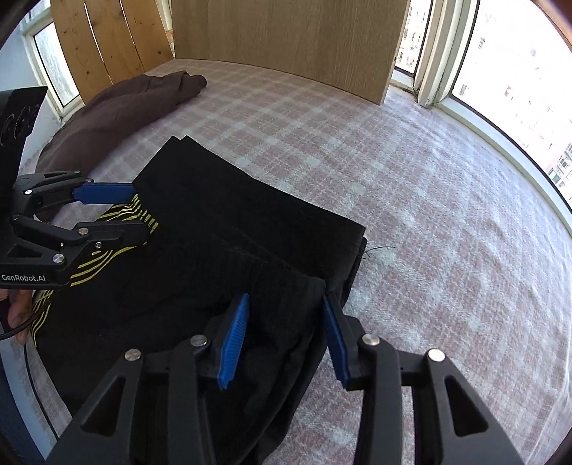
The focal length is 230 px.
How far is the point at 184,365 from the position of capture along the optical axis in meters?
0.060

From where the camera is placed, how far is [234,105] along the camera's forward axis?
0.256 m

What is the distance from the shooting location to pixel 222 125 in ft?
0.766

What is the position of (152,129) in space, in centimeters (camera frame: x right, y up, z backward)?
(-17.2, 13.5, -24.0)

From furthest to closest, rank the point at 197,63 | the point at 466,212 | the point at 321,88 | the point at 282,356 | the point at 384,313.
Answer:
the point at 197,63
the point at 321,88
the point at 466,212
the point at 384,313
the point at 282,356

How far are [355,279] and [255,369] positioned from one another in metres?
0.087

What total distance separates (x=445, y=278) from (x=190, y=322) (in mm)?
186

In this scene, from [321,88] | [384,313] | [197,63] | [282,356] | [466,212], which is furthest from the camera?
[197,63]

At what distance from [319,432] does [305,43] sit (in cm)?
43.3

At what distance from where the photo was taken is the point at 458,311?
132 millimetres

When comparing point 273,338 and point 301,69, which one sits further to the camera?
point 301,69

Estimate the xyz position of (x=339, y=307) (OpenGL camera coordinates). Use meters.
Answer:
(0.025, -0.035, -0.101)

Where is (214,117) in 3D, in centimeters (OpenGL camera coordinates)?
(-8.7, 14.0, -24.4)

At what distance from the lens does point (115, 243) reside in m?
0.112

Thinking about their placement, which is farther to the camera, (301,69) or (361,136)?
(301,69)

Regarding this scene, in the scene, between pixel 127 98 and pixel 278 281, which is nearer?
pixel 278 281

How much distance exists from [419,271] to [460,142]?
9.07 inches

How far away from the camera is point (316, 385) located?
11.6cm

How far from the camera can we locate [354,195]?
0.599ft

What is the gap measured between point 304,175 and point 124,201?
0.162m

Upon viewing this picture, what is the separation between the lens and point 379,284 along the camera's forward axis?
0.146 m

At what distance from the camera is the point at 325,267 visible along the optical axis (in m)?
0.135

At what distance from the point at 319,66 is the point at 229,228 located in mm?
287
